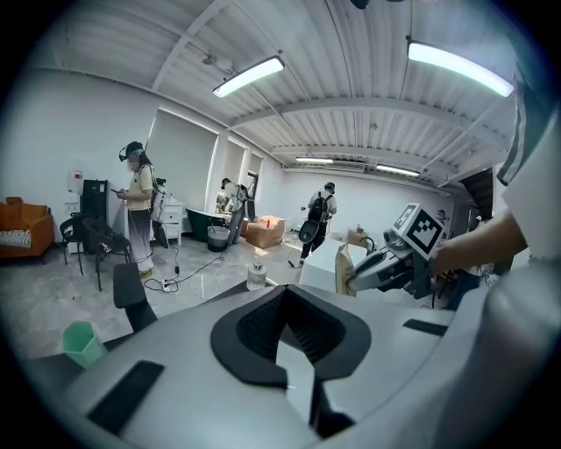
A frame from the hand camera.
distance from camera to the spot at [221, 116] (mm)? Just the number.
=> 2315
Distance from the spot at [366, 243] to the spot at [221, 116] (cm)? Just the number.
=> 497.4
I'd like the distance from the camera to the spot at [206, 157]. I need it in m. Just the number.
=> 2.673
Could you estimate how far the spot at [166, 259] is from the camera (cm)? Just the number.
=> 153.0
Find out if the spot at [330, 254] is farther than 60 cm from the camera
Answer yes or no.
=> Yes.
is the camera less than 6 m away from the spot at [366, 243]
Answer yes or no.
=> Yes.
